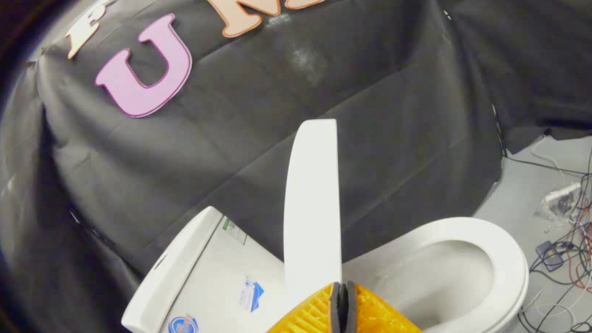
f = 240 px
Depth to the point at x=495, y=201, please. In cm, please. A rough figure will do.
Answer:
74 cm, roughly.
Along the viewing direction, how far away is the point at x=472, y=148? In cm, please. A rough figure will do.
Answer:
Roughly 75 cm from the viewpoint.
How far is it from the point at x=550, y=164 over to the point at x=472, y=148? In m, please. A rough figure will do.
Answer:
Roughly 0.50 m in a straight line.
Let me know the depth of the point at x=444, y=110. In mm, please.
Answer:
That's 731 mm.
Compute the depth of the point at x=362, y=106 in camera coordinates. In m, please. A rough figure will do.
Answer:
Its depth is about 0.69 m.
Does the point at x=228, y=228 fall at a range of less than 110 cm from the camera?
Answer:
yep
